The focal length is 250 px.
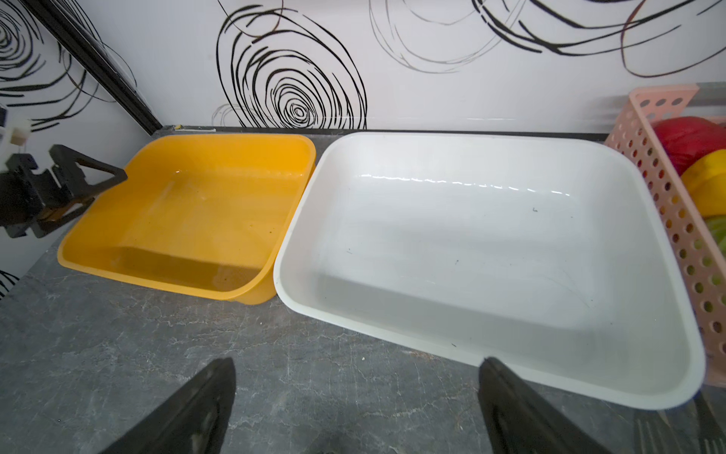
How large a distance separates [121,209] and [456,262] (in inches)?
21.41

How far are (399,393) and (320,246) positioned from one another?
0.188m

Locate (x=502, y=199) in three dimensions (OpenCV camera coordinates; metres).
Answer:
(0.201, -0.034, 0.344)

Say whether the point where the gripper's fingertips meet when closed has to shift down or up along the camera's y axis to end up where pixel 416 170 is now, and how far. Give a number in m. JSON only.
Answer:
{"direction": "up", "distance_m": 0.127}

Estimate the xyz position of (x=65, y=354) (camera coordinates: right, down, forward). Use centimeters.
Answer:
(-40.4, 16.7, 35.2)

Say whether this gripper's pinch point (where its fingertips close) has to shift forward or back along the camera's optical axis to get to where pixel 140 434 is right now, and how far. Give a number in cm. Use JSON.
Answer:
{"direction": "back", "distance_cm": 3.4}

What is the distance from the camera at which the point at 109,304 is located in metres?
0.383

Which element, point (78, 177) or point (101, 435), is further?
point (78, 177)

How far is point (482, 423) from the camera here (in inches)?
9.17

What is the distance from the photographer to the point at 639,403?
16.7cm

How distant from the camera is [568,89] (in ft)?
1.216

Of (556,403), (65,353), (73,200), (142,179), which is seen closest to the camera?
(556,403)

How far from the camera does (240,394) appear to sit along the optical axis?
0.932 ft

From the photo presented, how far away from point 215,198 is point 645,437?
58.7 centimetres

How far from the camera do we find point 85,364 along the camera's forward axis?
0.339 metres

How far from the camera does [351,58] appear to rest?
0.428 meters

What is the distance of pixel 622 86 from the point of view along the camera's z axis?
350 millimetres

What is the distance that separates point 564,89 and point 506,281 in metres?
0.292

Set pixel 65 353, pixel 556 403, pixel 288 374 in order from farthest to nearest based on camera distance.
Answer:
pixel 65 353
pixel 288 374
pixel 556 403

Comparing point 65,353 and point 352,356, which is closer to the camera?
point 352,356

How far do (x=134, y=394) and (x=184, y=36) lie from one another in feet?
1.828

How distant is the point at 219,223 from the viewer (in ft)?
1.387

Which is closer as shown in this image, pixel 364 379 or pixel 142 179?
pixel 364 379

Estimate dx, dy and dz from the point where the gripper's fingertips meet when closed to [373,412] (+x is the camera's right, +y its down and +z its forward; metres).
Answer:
(0.018, 0.124, 0.158)

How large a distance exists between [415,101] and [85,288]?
2.041ft

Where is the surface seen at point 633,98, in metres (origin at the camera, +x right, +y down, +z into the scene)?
(0.318, -0.136, 0.288)

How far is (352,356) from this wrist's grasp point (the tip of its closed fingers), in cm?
20.6
